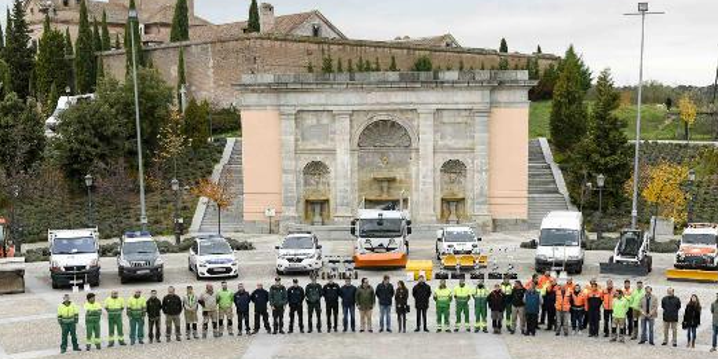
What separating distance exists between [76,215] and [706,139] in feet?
131

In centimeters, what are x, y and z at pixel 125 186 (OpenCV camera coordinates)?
(-1105, 33, 4340)

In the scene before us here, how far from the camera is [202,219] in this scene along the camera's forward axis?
44623 mm

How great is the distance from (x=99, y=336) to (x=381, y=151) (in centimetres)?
2353

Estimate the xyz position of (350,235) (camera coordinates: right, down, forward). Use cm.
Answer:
(-40, 253, 4107)

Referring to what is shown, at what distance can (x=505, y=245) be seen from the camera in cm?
3780

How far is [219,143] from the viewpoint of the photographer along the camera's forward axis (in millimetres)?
56221

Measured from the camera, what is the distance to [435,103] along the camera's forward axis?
41941 millimetres

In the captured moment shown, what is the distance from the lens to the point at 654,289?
2728cm

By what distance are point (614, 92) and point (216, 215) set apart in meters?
20.9

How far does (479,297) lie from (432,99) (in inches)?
855

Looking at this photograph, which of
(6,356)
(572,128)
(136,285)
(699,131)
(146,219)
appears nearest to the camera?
(6,356)

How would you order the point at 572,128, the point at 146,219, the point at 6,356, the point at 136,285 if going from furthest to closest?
the point at 572,128, the point at 146,219, the point at 136,285, the point at 6,356

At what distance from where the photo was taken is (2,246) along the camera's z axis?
29151 millimetres

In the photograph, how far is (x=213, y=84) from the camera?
2725 inches

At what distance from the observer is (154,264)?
1152 inches

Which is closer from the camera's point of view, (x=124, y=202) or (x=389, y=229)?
(x=389, y=229)

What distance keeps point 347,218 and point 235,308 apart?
776 inches

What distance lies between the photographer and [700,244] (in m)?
29.7

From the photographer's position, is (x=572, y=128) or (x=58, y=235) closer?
(x=58, y=235)

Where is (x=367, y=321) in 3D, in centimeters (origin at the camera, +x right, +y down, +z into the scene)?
(21, 337, 2174)

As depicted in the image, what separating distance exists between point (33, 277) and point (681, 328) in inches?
834

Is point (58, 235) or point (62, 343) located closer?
point (62, 343)
